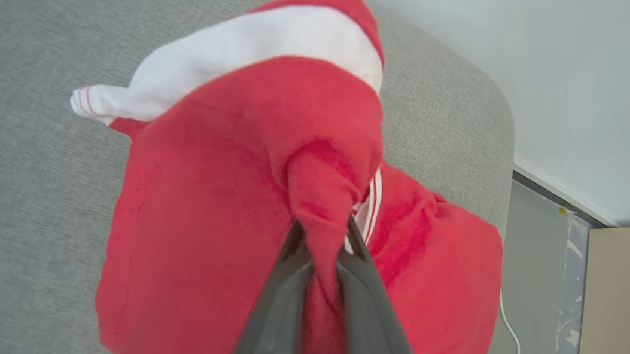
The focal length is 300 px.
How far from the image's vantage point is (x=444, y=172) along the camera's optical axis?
0.982 feet

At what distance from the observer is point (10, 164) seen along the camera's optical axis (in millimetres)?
184

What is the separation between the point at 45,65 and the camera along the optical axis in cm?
20.4

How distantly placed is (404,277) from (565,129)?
56.0 cm

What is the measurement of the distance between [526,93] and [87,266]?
2.135ft

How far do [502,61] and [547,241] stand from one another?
2.016 feet

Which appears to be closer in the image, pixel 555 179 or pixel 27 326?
pixel 27 326

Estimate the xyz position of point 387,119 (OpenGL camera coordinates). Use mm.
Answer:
(70, 55, -284)

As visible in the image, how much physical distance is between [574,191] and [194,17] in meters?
0.90

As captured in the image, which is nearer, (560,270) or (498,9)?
(498,9)

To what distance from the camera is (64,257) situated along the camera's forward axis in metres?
0.18

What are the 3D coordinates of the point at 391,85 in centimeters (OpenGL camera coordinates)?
(7.6, 9.1, -29.8)

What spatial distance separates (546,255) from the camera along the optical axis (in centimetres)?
77.0

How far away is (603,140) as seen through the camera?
1.738 ft

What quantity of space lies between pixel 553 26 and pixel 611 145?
315 mm

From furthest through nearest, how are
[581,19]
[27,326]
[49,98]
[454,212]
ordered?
1. [581,19]
2. [454,212]
3. [49,98]
4. [27,326]

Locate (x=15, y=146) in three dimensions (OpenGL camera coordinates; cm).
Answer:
(-18.6, 1.9, -18.7)

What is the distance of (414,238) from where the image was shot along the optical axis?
241 mm

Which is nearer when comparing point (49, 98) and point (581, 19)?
point (49, 98)

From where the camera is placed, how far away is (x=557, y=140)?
1.889ft

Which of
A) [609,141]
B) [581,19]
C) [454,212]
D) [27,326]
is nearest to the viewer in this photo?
[27,326]

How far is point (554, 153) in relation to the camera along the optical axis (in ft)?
2.01
